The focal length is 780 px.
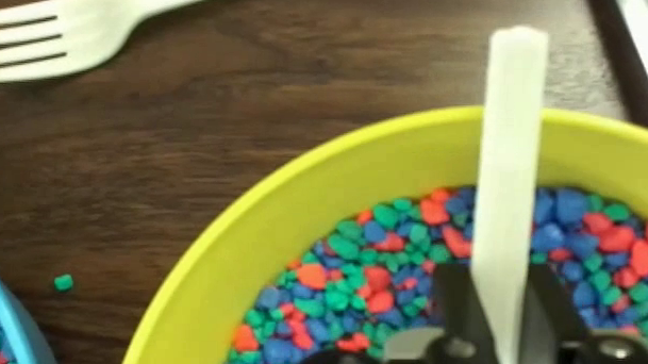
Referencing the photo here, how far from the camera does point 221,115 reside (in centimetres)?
24.7

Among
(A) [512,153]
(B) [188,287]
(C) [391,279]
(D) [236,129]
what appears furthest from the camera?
(D) [236,129]

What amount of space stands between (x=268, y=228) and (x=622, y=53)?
0.121 m

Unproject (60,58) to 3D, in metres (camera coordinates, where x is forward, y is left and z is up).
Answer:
(0.254, 0.083, 0.039)

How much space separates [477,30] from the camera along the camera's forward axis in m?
0.237

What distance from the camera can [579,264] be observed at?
0.188 m

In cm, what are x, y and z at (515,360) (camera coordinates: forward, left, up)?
(15.7, -3.9, -3.7)

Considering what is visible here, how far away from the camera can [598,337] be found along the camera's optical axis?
12.8cm

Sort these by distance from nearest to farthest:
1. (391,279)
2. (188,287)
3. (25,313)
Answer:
1. (188,287)
2. (391,279)
3. (25,313)

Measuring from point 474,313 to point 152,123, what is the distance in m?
0.143

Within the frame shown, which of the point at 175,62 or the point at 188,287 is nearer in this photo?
the point at 188,287

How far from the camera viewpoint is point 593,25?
0.231 m

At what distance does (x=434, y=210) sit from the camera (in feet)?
0.631

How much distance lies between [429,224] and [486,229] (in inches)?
1.51

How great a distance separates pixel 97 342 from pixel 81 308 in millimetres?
12

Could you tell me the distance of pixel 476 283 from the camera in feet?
0.511

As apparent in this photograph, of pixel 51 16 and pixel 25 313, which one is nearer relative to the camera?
pixel 25 313

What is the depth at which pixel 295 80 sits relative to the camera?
244mm

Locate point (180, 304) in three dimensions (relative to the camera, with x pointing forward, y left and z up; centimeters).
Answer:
(17.6, 3.2, -2.8)

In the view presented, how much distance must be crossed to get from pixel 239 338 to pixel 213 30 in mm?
104

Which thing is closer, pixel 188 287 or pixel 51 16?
pixel 188 287

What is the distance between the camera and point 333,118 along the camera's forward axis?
0.791 ft

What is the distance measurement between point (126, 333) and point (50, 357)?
0.085 feet
